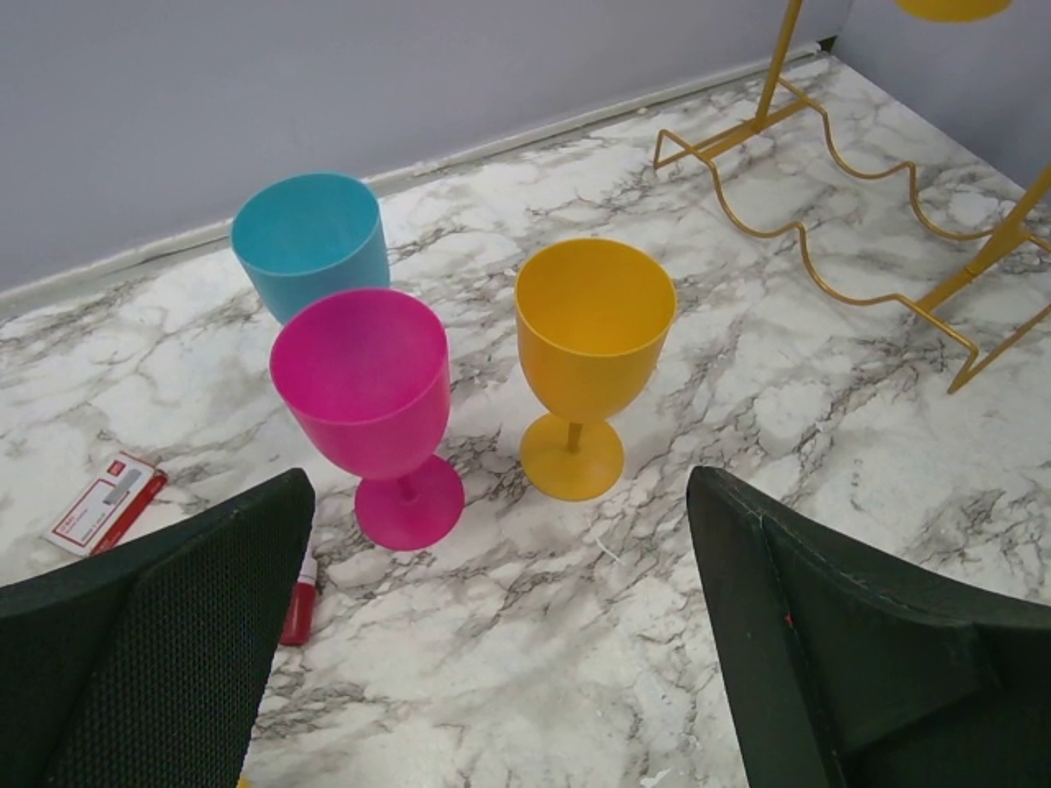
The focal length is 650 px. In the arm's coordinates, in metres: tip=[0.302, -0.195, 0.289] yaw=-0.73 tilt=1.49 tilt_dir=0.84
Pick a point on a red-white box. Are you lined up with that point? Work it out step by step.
Red-white box: pixel (125, 485)
Going straight down, the gripper lands at: (515, 707)
Error right in the picture ≈ -0.263 m
Error up in the picture ≈ 0.134 m
Picture right, in the arm's axes = (cos(yaw), sin(yaw)) = (cos(-0.73), sin(-0.73)) = (0.745, -0.667)
Picture up, in the arm's axes = (-sin(yaw), cos(yaw)) = (0.667, 0.745)
Move = error right × picture right + error up × picture up = -0.263 × (0.745, -0.667) + 0.134 × (0.667, 0.745) = (-0.107, 0.275) m
Target = tip + move = (0.302, -0.195) + (-0.107, 0.275) = (0.195, 0.080) m
Length of the move = √((-0.107)² + 0.275²) = 0.295 m
Lined up (within 0.02 m)? 0.295 ≥ 0.02, so no
